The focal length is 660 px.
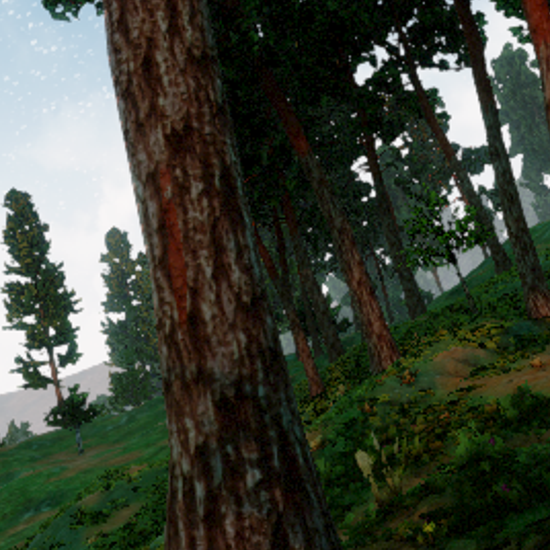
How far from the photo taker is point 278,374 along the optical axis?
19.6 feet

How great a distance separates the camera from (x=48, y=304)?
221 feet

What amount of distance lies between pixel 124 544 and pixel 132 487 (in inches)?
226

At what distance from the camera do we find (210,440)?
5675 millimetres

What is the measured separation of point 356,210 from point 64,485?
1349 inches

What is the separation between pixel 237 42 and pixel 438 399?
19.3 m

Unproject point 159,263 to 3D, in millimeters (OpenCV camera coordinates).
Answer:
(-1041, -135, 6128)

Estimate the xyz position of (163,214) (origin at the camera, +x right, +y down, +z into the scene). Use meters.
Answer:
(-1.01, -0.59, 6.11)

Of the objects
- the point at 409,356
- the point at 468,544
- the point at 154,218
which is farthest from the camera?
the point at 409,356

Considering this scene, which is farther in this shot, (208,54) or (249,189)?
(249,189)

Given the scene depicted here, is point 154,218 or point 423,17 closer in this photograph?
point 154,218

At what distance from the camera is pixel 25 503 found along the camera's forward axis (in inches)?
1678

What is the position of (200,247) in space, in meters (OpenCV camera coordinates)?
(-0.66, -0.28, 5.98)

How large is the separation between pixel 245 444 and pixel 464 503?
2292 mm

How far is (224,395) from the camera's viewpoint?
18.7ft

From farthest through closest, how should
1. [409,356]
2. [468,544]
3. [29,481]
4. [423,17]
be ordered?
[29,481] > [423,17] > [409,356] > [468,544]

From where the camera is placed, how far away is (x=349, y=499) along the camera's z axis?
11.8 m

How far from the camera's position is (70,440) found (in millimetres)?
63567

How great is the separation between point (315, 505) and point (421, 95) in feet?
124

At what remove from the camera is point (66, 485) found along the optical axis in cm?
4384

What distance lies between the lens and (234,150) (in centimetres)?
647

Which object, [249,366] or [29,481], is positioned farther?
[29,481]

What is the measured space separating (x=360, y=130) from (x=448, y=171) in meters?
38.5
